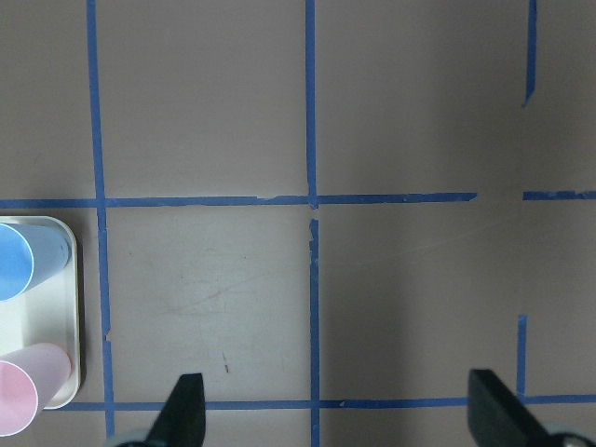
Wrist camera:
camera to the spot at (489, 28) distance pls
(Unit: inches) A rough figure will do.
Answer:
19 inches, roughly.
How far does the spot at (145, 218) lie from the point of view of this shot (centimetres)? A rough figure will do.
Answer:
About 49 centimetres from the camera.
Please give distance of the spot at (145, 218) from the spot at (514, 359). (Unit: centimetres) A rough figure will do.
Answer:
It comes to 45 centimetres.
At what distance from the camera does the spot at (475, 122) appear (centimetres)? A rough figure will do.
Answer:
48 centimetres.
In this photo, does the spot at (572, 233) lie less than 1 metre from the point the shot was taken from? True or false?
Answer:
true
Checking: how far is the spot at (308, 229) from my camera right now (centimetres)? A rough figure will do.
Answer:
That's 49 centimetres.
